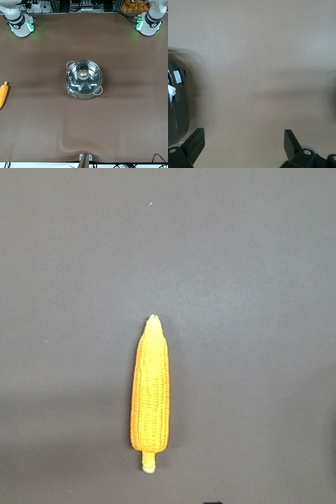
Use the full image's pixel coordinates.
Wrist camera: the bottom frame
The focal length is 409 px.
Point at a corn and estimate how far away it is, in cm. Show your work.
Position in the image: (151, 385)
Edge pixels: (150, 316), (150, 472)
Size in the image = 472 - 316 = 156 px
Actual size ~ 21.0 cm
Depth = focal length * actual size / size in the image = 409 * 21.0 / 156 = 55.1 cm
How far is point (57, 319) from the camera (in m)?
0.563
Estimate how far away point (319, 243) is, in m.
0.540
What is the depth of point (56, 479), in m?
0.574
